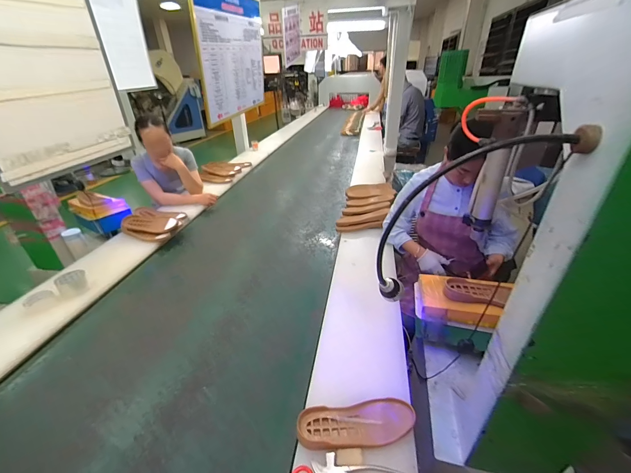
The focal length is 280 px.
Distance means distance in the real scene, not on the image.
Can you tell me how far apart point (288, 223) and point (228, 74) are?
77.2 cm

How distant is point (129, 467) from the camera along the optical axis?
62.8cm

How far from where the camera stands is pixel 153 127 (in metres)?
1.575

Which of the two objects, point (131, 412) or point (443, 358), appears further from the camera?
point (443, 358)

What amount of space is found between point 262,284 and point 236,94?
2.807 ft

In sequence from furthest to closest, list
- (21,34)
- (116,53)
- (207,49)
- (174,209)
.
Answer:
1. (174,209)
2. (207,49)
3. (116,53)
4. (21,34)

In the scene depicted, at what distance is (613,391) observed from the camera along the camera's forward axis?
0.447m

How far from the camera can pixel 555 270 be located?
0.393m

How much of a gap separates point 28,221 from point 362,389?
5.122 feet

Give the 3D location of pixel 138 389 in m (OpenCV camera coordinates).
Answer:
(-0.487, 0.421, 0.785)

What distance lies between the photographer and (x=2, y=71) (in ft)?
1.494

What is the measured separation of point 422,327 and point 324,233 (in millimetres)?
759

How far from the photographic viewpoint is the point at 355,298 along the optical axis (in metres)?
0.983

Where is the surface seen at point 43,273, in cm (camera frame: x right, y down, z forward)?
(-130.8, 17.7, 136.8)

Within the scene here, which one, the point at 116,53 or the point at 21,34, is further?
the point at 116,53

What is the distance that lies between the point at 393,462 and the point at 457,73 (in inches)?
103.71

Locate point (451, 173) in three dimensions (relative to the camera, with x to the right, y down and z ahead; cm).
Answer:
(51.9, -23.8, 108.2)

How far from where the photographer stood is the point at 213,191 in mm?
2034

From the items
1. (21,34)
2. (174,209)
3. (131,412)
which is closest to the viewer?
(21,34)

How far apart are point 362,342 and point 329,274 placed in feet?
1.327

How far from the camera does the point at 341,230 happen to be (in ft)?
4.747

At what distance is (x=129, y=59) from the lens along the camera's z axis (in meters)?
0.694

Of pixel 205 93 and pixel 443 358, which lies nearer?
pixel 443 358
